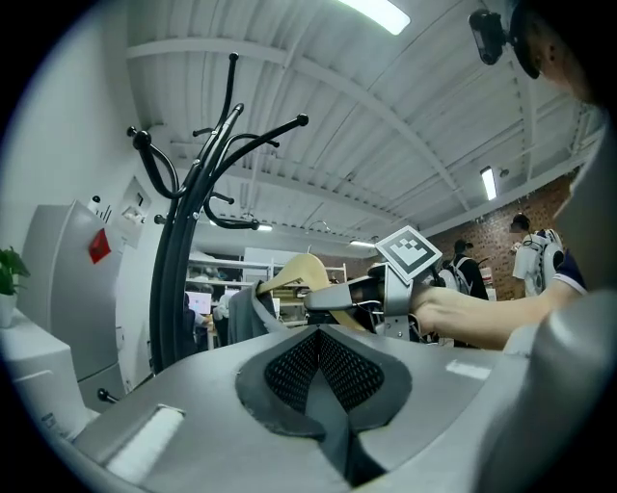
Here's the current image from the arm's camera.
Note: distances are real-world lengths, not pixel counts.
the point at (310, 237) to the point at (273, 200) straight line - 5 ft.
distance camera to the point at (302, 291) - 10 ft.
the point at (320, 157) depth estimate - 6 ft.
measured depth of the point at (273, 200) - 8 ft.
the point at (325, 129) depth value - 4 ft.
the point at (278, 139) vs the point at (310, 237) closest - The point at (278, 139).
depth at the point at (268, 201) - 8 ft.
